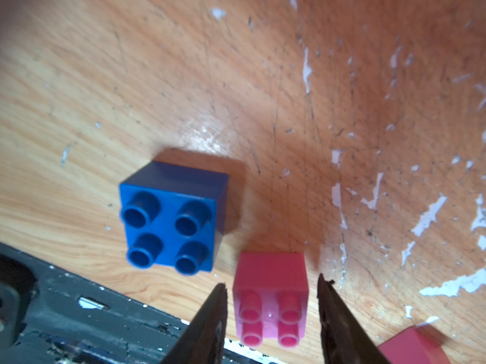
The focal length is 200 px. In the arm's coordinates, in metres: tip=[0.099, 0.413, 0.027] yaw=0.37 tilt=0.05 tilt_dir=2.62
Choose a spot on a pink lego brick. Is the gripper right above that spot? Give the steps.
Pink lego brick: at (271, 287)
Spot straight below the gripper: (274, 294)
Error right in the image ≈ -0.001 m
Error up in the image ≈ 0.014 m
Image right, in the arm's axes = (cos(yaw), sin(yaw)) = (cos(0.37), sin(0.37)) = (0.932, 0.362)
Image up, in the arm's axes = (-sin(yaw), cos(yaw)) = (-0.362, 0.932)
Move = error right × image right + error up × image up = -0.001 × (0.932, 0.362) + 0.014 × (-0.362, 0.932) = (-0.006, 0.013) m
Target = tip + move = (0.099, 0.413) + (-0.006, 0.013) = (0.093, 0.426) m
Length of the move = √((-0.006)² + 0.013²) = 0.014 m
Lined up (within 0.02 m)? 0.014 < 0.02, so yes
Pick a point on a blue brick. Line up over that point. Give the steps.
Blue brick: at (172, 197)
Spot straight below the gripper: (274, 294)
Error right in the image ≈ -0.034 m
Error up in the image ≈ 0.052 m
Image right, in the arm's axes = (cos(yaw), sin(yaw)) = (cos(0.37), sin(0.37)) = (0.932, 0.362)
Image up, in the arm's axes = (-sin(yaw), cos(yaw)) = (-0.362, 0.932)
Move = error right × image right + error up × image up = -0.034 × (0.932, 0.362) + 0.052 × (-0.362, 0.932) = (-0.051, 0.036) m
Target = tip + move = (0.099, 0.413) + (-0.051, 0.036) = (0.048, 0.449) m
Length of the move = √((-0.051)² + 0.036²) = 0.062 m
Lined up already (within 0.02 m)? 0.062 ≥ 0.02, so no
